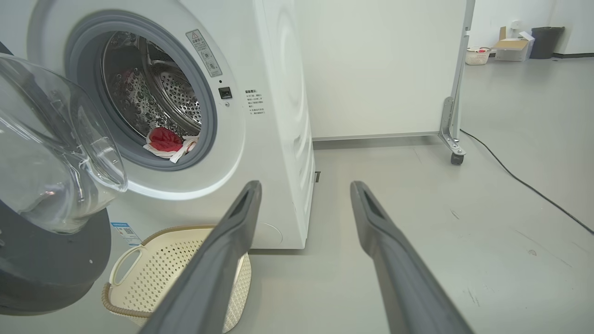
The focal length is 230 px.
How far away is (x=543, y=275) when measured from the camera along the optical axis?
1.489 ft

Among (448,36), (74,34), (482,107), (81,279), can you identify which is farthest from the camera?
(482,107)

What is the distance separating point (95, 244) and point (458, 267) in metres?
0.709

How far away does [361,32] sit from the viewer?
76.1cm

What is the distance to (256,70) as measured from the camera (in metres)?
0.370

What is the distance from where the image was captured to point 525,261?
0.486 m

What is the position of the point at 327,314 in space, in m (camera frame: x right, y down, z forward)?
(0.065, 0.270, 0.474)

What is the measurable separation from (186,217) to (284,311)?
331 millimetres

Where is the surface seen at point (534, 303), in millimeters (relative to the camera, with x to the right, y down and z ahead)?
(462, 230, 415)

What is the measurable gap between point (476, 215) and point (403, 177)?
25.6 cm

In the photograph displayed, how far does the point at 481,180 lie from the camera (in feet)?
2.417

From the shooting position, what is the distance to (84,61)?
0.424 m

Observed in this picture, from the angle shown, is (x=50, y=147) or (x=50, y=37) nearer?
(x=50, y=147)

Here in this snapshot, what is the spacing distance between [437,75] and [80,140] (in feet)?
3.247

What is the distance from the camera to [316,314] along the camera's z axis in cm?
47.7

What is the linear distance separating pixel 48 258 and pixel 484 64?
2981mm

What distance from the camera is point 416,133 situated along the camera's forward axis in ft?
3.039

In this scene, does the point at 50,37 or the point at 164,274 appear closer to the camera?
the point at 50,37

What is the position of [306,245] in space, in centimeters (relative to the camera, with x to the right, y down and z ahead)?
(2.9, 17.0, 63.8)

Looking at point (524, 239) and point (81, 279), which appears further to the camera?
point (524, 239)

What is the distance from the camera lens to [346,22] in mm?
753

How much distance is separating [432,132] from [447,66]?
0.804ft

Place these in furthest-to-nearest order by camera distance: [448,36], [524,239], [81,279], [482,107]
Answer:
[482,107] → [448,36] → [524,239] → [81,279]
